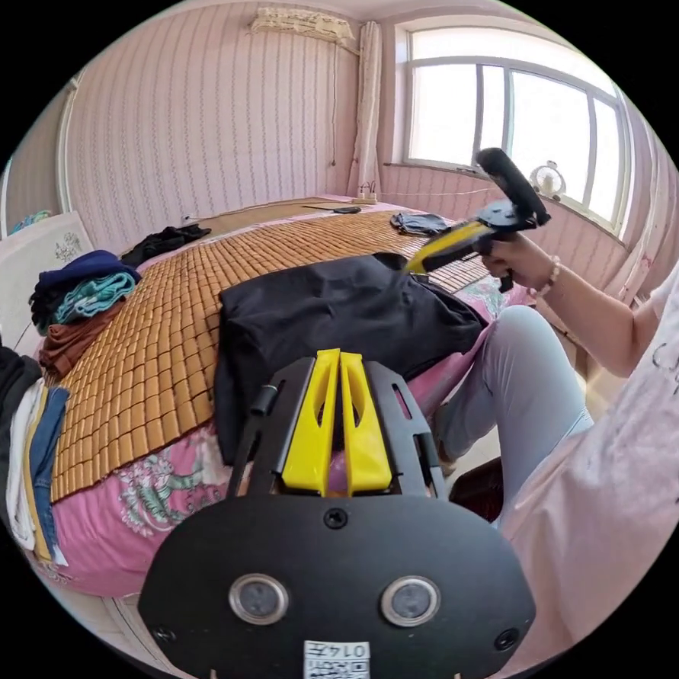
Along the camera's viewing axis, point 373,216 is 1133 millimeters out.
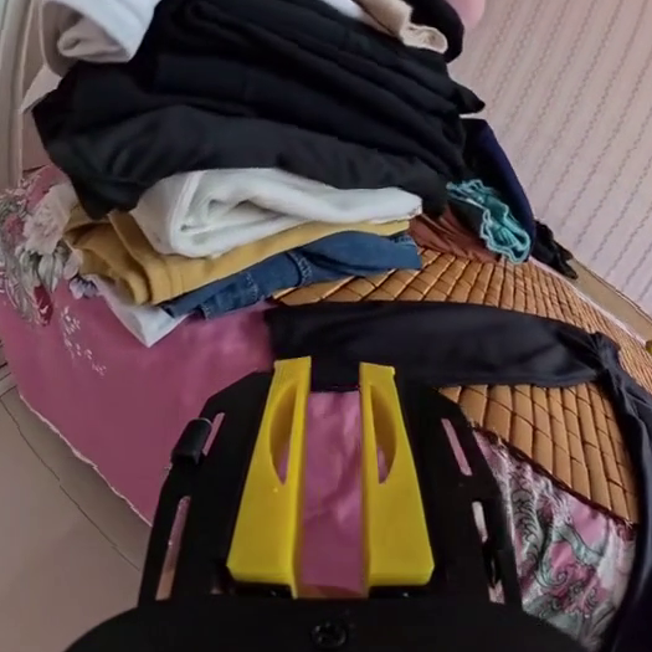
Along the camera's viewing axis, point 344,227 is 342 millimeters out.
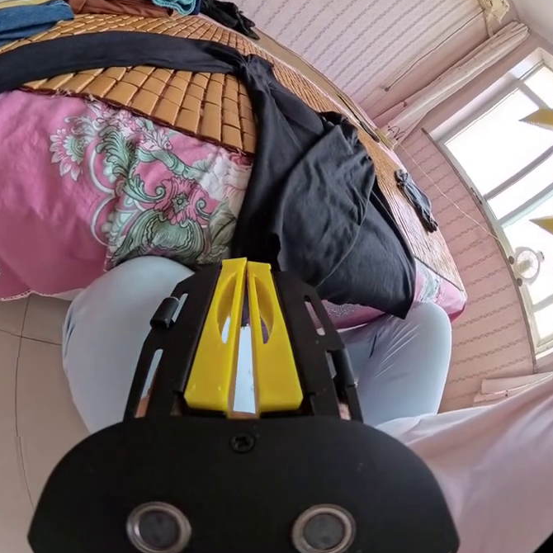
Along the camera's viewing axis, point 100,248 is 171 millimeters out.
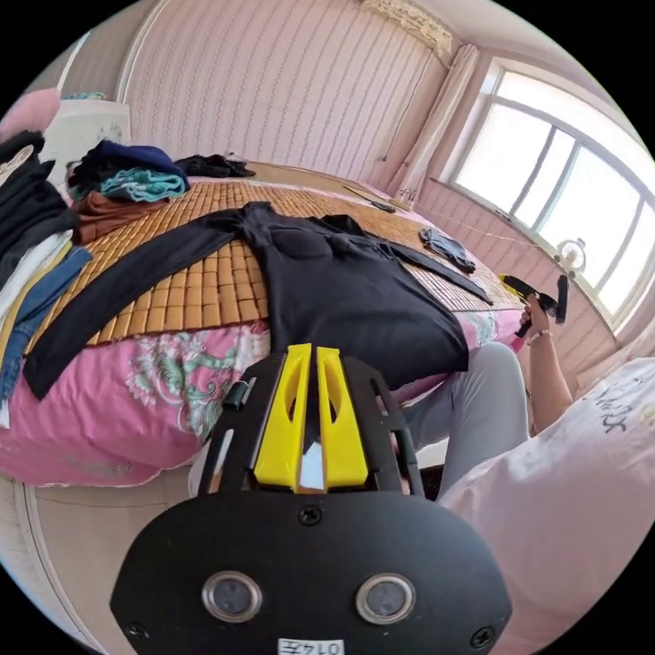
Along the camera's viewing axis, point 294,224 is 602 millimeters out.
